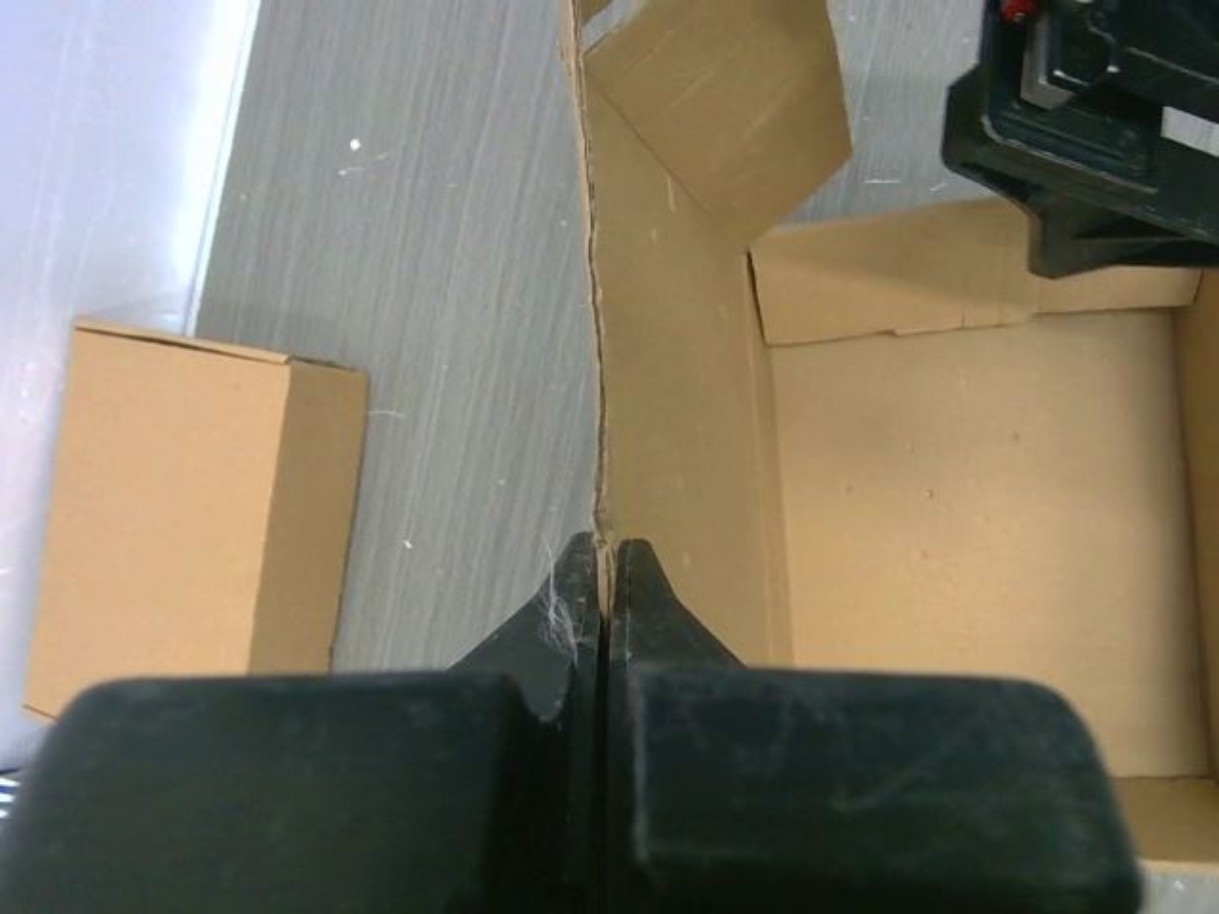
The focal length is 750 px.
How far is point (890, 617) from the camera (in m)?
0.360
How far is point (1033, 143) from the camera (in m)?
0.168
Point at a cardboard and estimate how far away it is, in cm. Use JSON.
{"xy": [210, 456], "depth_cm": 43.4}
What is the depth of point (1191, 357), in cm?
31.6
